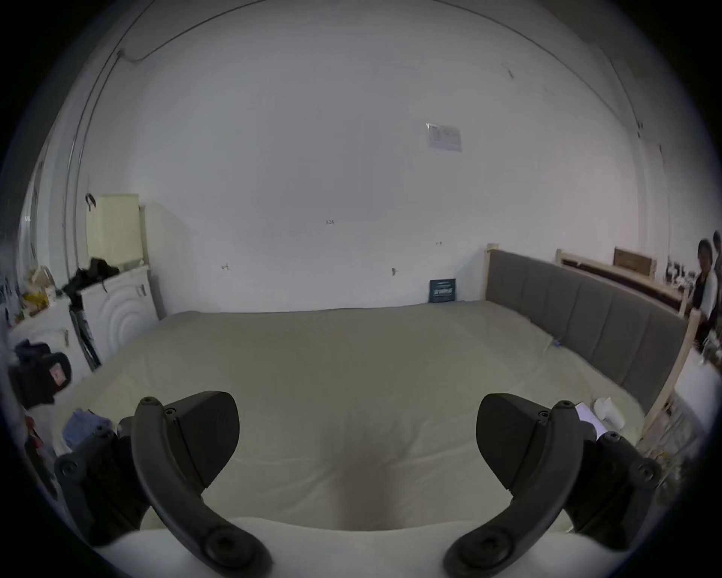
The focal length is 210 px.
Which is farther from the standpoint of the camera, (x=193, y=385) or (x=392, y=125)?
(x=392, y=125)

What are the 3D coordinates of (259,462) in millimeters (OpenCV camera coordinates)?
(-210, 358, 313)

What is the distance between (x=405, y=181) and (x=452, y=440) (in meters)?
1.143

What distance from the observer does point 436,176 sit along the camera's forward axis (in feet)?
3.446

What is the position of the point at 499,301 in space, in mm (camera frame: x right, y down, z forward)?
(764, 66, 1021)

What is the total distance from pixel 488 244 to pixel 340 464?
134.3 centimetres

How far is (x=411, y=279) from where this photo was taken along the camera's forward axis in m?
1.208

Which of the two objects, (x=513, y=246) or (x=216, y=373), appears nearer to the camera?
(x=216, y=373)

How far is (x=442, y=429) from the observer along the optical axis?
39.8 centimetres

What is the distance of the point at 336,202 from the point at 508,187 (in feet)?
3.658

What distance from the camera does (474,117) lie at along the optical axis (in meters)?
0.939

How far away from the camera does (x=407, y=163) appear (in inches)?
40.24

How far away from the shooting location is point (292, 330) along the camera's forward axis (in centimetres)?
91.5

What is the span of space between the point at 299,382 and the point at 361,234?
80.6 cm

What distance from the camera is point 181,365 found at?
573 mm

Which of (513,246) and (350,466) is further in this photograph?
(513,246)

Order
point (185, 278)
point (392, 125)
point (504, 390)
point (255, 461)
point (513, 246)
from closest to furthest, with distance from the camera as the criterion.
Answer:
point (255, 461)
point (504, 390)
point (392, 125)
point (185, 278)
point (513, 246)

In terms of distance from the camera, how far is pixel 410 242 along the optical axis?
45.18 inches

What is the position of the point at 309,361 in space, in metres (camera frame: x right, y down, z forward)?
(-0.174, 0.242, 0.680)

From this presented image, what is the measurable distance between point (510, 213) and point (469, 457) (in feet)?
4.593

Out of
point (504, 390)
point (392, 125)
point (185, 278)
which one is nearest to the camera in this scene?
point (504, 390)

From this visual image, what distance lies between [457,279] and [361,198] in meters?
0.744

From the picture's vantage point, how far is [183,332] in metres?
0.826
